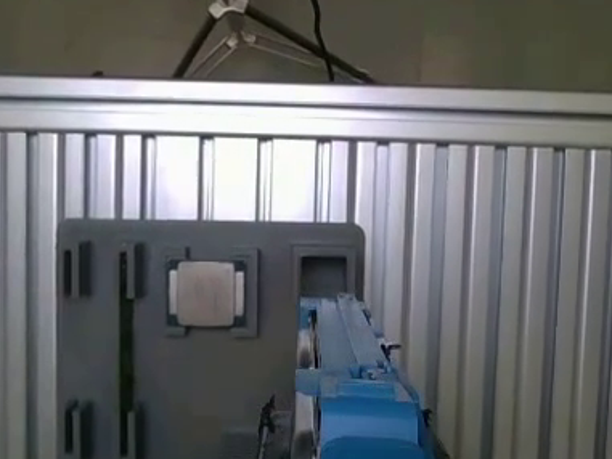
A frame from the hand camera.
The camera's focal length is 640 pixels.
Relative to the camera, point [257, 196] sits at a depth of 42.8 centimeters.
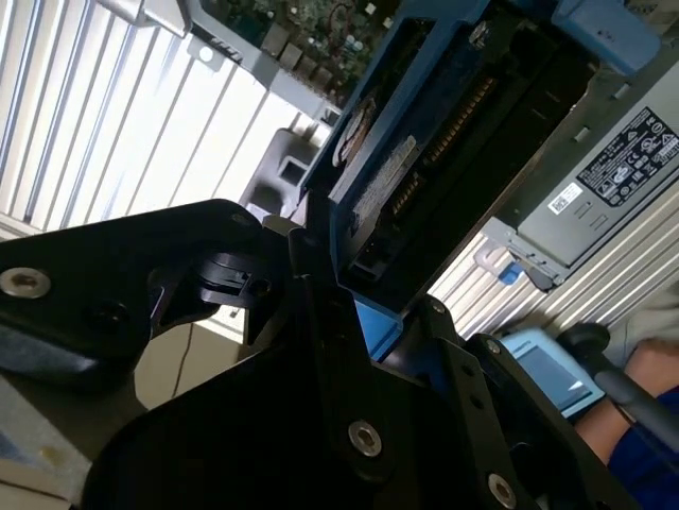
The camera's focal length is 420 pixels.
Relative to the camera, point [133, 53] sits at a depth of 42.2 centimeters.
